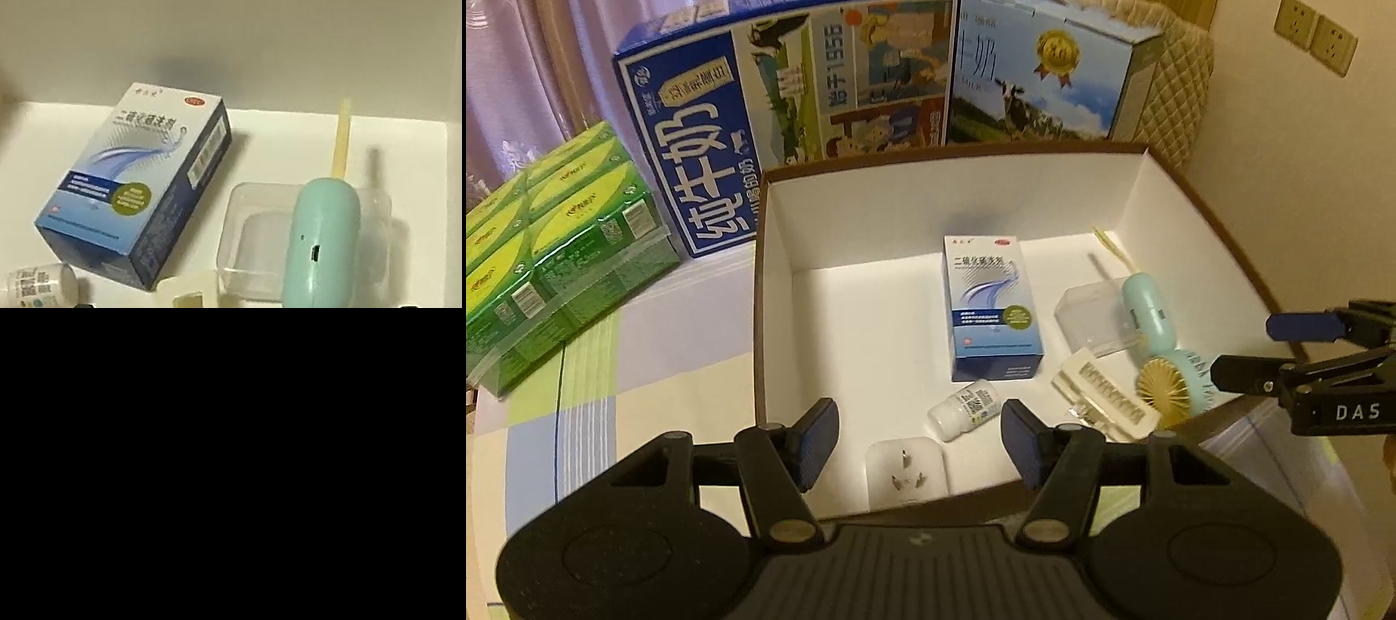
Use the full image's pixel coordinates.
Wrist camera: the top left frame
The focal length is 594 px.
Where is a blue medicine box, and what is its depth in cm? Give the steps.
Position in the image: (142, 185)
Endpoints: (84, 149), (195, 207)
Size in pixels = √((195 − 84)² + (207 − 149)²) = 125 px
Real size ≈ 7.3 cm
Depth = focal length × real size ÷ size in pixels = 594 × 7.3 ÷ 125 = 34.7 cm
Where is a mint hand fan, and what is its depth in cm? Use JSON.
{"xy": [320, 284], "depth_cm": 24.0}
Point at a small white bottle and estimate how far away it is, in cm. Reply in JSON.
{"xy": [33, 290], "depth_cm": 29.9}
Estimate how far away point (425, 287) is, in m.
0.30
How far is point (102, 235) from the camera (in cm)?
29.7
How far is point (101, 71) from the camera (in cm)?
39.8
